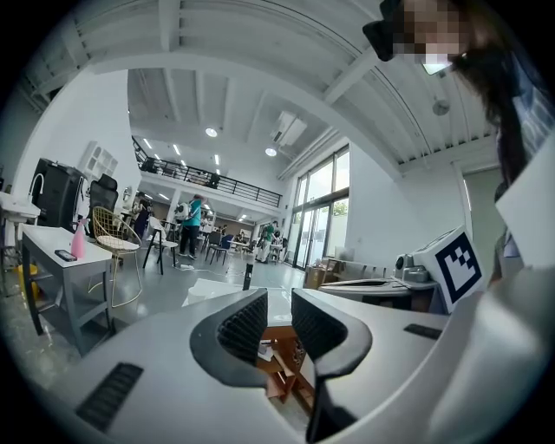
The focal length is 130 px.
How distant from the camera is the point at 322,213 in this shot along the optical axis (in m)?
4.28

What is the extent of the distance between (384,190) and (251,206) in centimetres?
541.1

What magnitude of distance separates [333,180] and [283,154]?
3.93 m

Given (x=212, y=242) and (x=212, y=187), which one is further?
(x=212, y=187)

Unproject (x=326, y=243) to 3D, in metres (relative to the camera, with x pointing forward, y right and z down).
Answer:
(3.737, 1.372, 0.576)

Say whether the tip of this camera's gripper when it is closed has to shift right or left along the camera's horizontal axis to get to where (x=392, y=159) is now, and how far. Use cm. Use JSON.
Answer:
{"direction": "right", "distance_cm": 187.6}

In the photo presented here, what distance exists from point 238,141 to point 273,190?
10.662 ft

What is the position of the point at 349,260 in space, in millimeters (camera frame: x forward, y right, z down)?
(2104, 1225, 647)

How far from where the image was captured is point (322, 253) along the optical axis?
380.5cm

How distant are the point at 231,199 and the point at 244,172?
1.71 metres

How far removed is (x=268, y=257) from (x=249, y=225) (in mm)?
3235

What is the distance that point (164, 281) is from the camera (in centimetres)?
129.7

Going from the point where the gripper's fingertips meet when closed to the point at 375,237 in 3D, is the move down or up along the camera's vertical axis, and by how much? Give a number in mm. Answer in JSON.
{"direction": "down", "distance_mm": 205}

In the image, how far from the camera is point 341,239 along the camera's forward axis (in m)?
3.34

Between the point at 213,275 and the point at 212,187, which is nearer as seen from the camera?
the point at 213,275

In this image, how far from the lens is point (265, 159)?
678.4 cm

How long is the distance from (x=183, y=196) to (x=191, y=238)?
13.530 ft

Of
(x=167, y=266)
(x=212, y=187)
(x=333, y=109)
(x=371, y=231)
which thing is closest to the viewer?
(x=333, y=109)

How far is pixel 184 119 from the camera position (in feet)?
15.22

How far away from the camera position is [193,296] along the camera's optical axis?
40.2 cm

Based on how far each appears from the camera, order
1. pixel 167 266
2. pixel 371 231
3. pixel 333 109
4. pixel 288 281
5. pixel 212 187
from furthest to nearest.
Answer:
pixel 212 187, pixel 288 281, pixel 371 231, pixel 167 266, pixel 333 109

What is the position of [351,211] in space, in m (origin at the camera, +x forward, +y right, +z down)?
(2.846, 1.675, -0.297)

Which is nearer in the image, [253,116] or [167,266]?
[167,266]

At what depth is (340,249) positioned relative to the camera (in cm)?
225.0

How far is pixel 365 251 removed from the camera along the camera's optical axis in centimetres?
231.9

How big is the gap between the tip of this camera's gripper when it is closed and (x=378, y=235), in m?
2.76

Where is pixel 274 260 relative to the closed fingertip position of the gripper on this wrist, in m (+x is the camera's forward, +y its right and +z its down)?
(5.063, -0.233, 1.433)
